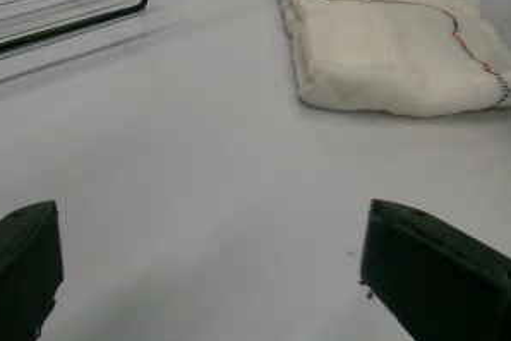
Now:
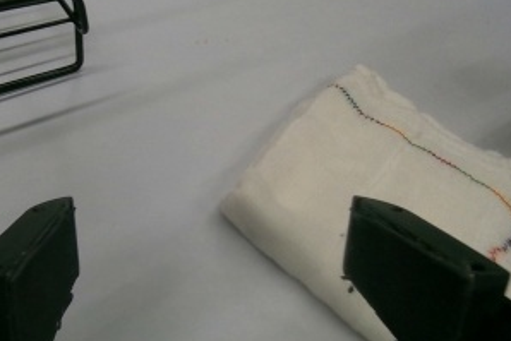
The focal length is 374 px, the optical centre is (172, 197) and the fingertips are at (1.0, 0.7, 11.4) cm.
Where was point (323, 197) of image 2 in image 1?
[365, 51]
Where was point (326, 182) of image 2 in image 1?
[358, 44]
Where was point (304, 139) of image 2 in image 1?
[325, 27]
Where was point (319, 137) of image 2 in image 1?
[332, 23]
